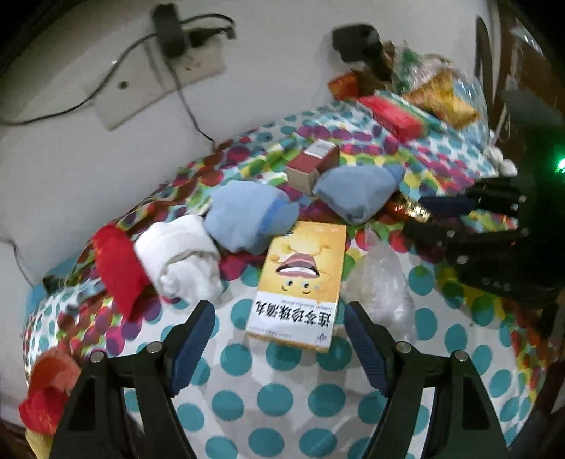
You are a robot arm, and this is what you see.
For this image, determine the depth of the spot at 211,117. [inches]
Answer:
10.0 in.
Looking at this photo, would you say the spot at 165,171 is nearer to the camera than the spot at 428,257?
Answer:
No.
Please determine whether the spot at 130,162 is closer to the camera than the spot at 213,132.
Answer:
Yes.
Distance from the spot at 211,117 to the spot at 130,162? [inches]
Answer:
5.0 in.
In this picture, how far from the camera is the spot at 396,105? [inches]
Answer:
9.9 in.
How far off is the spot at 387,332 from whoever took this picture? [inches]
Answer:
3.2 in.
